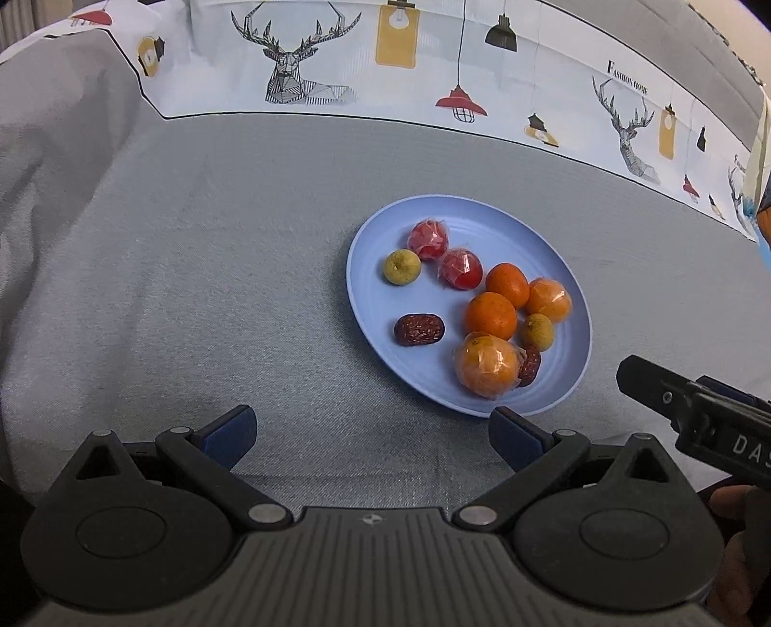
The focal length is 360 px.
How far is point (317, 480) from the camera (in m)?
0.188
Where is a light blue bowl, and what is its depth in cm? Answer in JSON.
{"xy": [480, 227], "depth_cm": 30.8}
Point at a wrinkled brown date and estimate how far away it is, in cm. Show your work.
Location: (413, 329)
Opposite edges: (394, 331), (444, 328)
Apparent span = sqrt((444 - 394)^2 + (331 - 328)^2) = 50 px
True span: about 3.4 cm
Distance from the camera = focal length * true span / apparent span = 360 * 3.4 / 50 = 24.5 cm
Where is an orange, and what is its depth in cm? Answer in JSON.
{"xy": [491, 314], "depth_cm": 23.4}
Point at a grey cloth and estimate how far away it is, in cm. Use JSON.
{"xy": [172, 262], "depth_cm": 24.5}
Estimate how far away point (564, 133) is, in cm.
47.6
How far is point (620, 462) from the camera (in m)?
0.069
